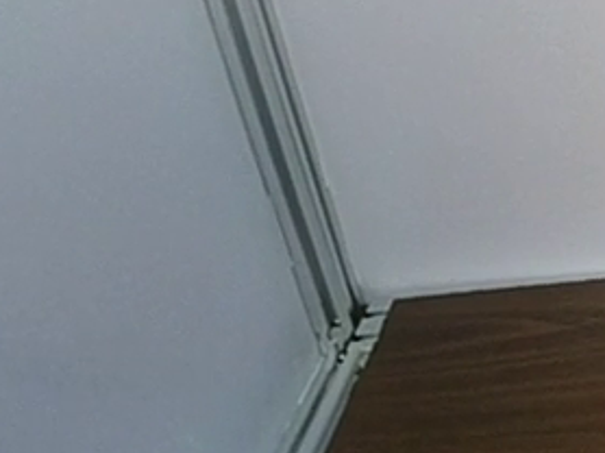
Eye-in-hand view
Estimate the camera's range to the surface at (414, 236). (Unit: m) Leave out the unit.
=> 0.499
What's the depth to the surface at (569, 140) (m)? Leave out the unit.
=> 0.433
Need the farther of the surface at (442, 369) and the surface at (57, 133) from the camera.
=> surface at (442, 369)
